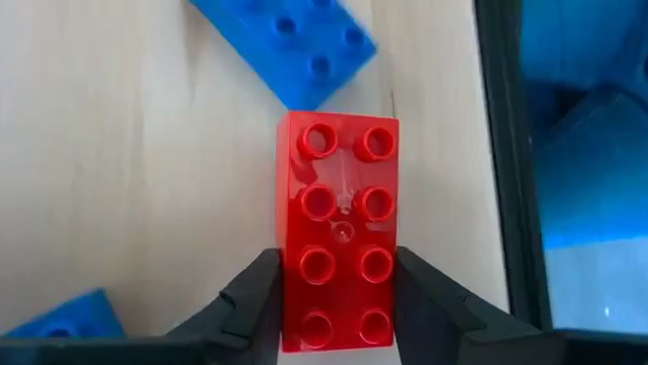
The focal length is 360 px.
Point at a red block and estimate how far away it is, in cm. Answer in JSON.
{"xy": [336, 186], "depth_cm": 9.7}
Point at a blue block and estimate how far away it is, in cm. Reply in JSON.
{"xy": [298, 38], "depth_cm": 10.9}
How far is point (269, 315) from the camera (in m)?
0.079
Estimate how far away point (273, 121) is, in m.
0.124
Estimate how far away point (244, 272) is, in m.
0.087
